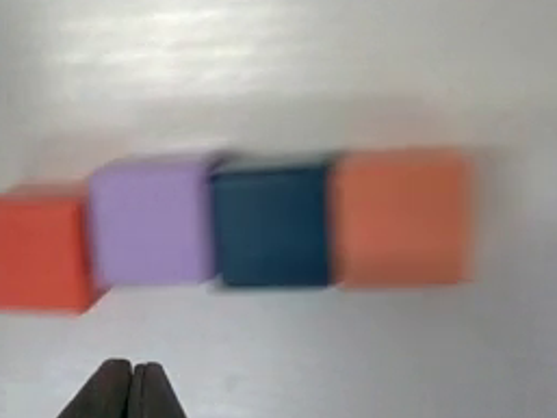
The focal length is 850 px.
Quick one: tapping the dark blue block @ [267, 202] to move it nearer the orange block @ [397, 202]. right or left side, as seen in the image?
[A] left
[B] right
[A]
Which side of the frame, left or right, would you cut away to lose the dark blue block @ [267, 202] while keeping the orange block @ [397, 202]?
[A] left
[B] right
[A]
